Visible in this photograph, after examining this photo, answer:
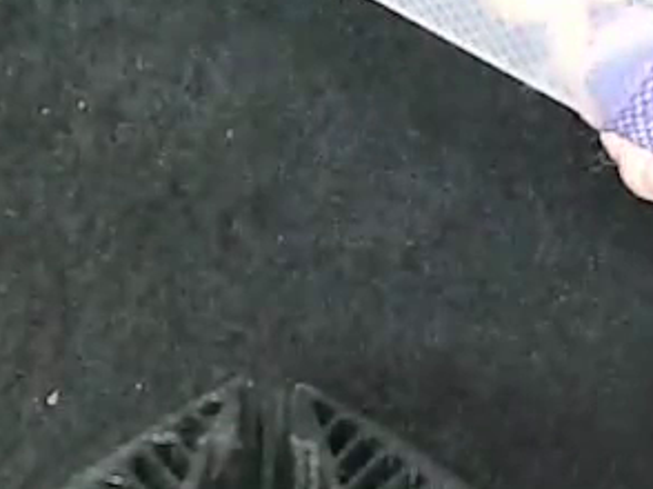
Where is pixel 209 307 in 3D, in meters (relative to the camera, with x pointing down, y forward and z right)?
(0.008, 0.132, -0.015)

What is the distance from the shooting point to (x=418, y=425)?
0.131 metres

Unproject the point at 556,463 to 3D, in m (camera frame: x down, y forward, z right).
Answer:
(0.029, 0.133, 0.030)

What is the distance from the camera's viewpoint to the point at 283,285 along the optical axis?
132 millimetres

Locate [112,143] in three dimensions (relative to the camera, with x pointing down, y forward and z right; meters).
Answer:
(-0.014, 0.137, -0.029)

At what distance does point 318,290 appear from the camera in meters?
0.133

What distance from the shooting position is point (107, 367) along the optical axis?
0.130 m

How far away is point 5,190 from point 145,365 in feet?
0.104

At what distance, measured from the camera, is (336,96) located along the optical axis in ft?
0.447

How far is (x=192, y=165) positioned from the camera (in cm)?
13.5

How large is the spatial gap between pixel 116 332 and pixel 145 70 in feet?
0.118

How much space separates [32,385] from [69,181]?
0.028 m

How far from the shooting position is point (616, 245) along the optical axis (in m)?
0.140

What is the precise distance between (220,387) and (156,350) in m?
0.011

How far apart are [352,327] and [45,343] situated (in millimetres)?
40

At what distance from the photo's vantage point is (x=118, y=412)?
130 mm

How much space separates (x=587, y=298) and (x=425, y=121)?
0.109ft

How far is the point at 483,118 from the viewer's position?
0.140 meters
